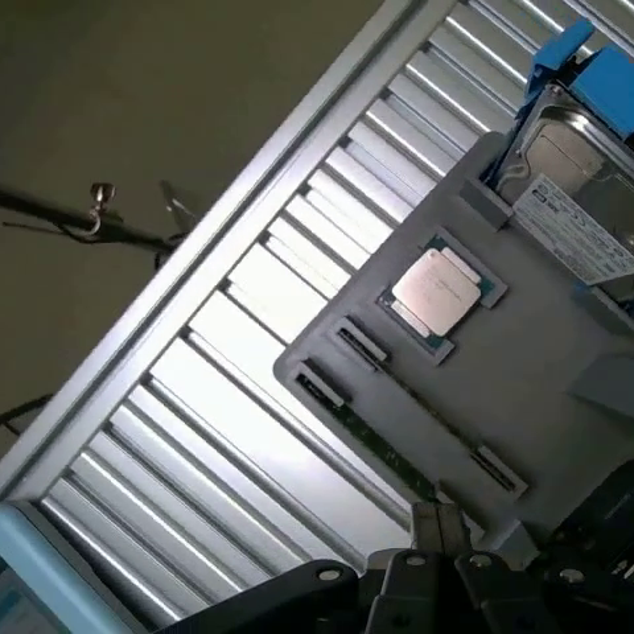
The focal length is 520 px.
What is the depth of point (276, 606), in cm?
9.0
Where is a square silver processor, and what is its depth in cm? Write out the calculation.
Location: (439, 291)
Opposite edges: (409, 268), (462, 317)
Span in pixels = √((462 - 409)² + (317 - 268)²) = 72 px
Physical span ≈ 4.3 cm
Depth = focal length × physical span / span in pixels = 520 × 4.3 / 72 = 31.1 cm
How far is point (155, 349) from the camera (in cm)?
33.3
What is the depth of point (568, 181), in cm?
21.3
